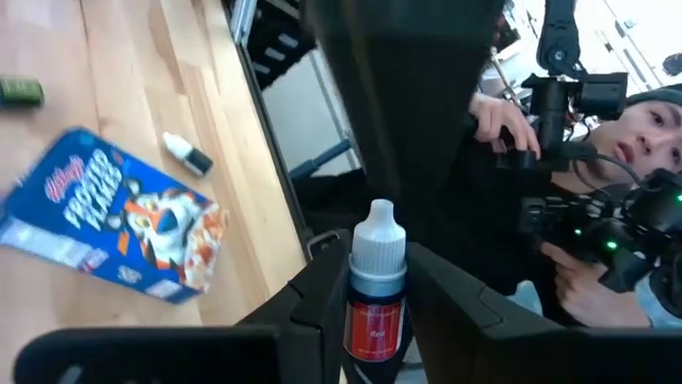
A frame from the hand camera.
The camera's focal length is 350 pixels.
Measured in 3D, the distance from point column 391, row 187 to point column 58, row 110 is 11.5 inches.
Going straight from point column 318, row 120 to point column 117, row 98 covers 80.3 inches.
The image puts point column 598, row 354 at a depth of 1.4 inches.
Relative to the camera, point column 391, row 187 sits at a depth of 3.3 inches.
